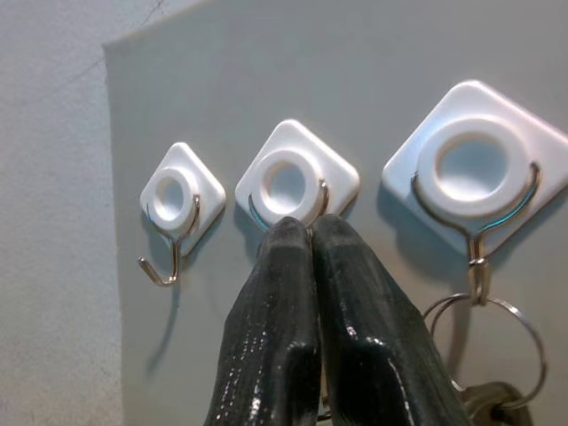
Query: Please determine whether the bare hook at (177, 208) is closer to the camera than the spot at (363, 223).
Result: No
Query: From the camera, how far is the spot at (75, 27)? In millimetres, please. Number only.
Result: 236
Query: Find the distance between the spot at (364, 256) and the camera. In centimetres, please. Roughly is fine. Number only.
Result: 7
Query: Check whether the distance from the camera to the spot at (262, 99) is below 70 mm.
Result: No
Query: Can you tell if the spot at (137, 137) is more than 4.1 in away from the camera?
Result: Yes
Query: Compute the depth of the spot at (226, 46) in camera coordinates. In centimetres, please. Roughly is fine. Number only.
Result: 17
